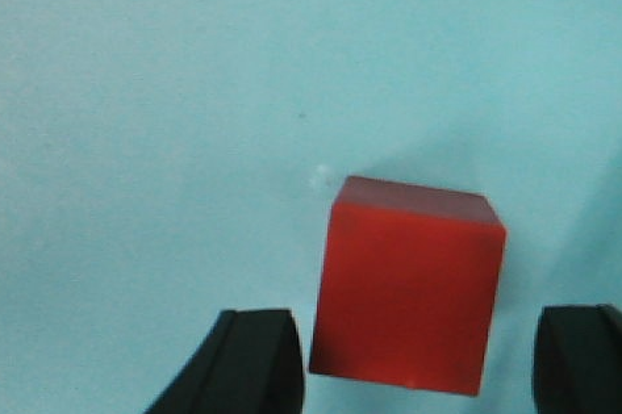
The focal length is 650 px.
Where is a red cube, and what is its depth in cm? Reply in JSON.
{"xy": [406, 289], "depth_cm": 12.9}
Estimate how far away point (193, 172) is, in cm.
16.5
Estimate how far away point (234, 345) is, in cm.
10.1
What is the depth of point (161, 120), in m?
0.164
